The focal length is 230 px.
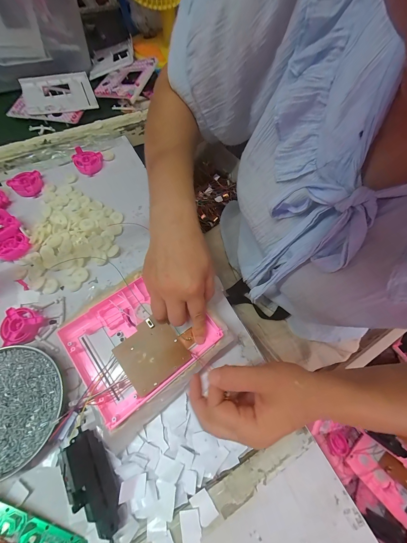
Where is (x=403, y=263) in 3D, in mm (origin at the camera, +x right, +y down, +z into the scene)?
(160, -7, 182)

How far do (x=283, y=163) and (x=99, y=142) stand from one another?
1.345 ft

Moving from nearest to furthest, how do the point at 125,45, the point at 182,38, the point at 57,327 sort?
the point at 182,38
the point at 57,327
the point at 125,45

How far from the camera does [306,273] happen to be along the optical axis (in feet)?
0.84

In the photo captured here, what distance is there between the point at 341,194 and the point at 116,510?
38.7cm

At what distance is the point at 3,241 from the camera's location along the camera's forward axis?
0.36 meters

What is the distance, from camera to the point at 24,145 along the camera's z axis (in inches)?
17.40

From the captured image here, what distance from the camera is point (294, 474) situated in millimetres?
265

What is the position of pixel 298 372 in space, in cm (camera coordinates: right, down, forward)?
(8.7, 9.3, 20.9)

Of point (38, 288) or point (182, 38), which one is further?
point (38, 288)

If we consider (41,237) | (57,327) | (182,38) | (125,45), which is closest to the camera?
(182,38)

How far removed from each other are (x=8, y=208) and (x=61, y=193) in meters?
0.09

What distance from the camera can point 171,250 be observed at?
25.4 centimetres

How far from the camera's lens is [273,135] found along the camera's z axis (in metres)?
0.24

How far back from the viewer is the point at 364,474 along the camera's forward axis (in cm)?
50.6

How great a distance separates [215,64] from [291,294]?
0.28m

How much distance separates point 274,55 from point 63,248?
365 millimetres

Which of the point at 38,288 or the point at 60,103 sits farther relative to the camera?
the point at 60,103

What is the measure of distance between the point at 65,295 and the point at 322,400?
35.6 centimetres

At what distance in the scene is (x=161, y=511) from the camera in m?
0.24

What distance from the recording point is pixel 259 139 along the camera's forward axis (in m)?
0.25

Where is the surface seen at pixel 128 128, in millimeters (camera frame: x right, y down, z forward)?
(-164, -311, 494)

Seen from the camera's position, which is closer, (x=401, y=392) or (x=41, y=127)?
(x=401, y=392)
